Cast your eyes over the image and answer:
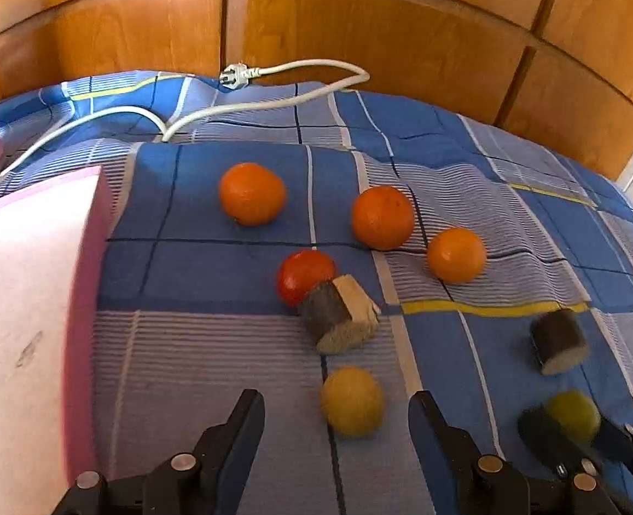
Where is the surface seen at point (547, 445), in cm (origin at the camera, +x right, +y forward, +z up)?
(10.5, 10.7, -8.1)

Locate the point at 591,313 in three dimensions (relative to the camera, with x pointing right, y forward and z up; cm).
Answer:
(20.9, 19.1, -3.4)

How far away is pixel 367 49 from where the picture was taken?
35.5cm

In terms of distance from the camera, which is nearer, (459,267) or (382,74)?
(459,267)

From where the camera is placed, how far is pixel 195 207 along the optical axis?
21.0cm

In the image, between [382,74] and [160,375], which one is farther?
[382,74]

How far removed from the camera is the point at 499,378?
0.15 metres

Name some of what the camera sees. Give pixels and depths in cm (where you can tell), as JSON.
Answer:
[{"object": "blue checked cloth", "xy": [229, 267], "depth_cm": 18.1}, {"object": "white cable", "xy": [256, 72]}, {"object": "yellow fruit", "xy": [352, 401], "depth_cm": 11.7}, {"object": "pink box", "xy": [10, 338]}, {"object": "red tomato", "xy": [306, 278], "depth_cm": 15.5}]

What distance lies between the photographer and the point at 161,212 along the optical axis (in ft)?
0.67

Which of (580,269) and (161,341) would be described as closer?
(161,341)

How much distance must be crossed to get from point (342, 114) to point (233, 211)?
198 mm

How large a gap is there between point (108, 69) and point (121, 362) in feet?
1.27

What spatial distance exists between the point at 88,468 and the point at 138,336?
6.9cm

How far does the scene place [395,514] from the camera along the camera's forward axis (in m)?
0.10

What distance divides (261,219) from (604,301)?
0.929 feet

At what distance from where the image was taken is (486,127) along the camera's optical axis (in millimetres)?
387

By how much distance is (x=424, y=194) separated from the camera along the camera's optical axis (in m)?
0.25

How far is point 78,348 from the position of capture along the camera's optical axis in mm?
110
